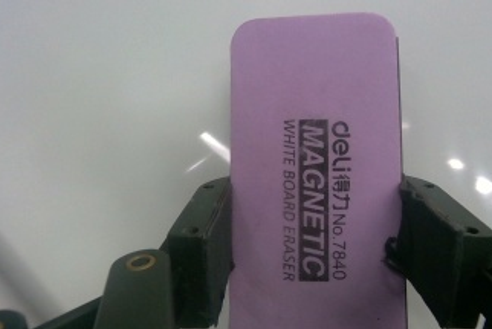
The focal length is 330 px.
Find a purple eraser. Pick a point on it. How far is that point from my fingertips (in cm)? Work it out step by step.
Where the fingertips would meet: pixel (311, 208), depth ≈ 11.2 cm
Purple eraser: pixel (318, 293), depth ≈ 9.7 cm
Forward = object depth - fingertip depth = 9.7 - 11.2 = -1.5 cm
Right of the fingertips ≈ 0.1 cm
Down from the fingertips ≈ 2.4 cm
Total distance = √(forward² + right² + down²) = √((-1.5)² + 0.1² + 2.4²) = 2.8 cm
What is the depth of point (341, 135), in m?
0.098
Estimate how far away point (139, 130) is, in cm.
18.2
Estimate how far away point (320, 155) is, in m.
0.098
